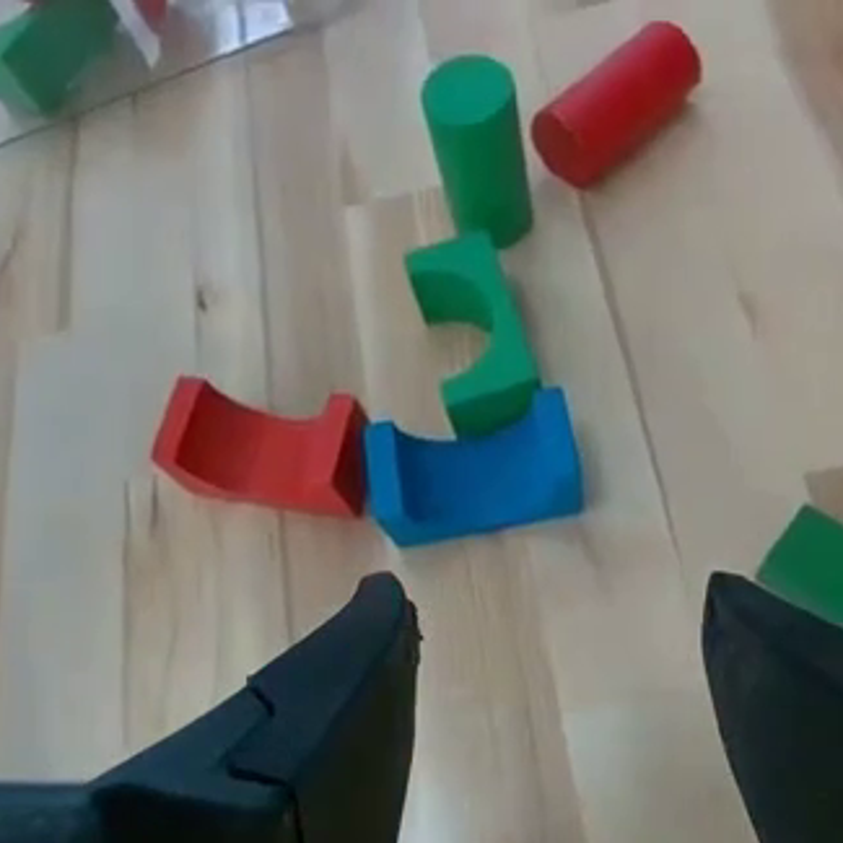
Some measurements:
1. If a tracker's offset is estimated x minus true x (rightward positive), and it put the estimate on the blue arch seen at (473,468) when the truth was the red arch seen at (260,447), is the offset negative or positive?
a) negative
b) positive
b
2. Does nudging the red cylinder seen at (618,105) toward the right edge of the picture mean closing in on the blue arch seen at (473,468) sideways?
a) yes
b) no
b
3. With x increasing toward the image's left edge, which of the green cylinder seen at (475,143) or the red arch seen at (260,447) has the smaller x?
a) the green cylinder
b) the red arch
a
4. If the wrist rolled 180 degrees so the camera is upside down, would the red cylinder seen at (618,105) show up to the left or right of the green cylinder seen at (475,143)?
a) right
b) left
b
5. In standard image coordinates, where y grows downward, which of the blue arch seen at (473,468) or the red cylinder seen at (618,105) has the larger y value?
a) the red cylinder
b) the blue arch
b
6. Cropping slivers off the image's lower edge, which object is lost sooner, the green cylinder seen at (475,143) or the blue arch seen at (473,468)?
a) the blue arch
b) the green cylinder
a
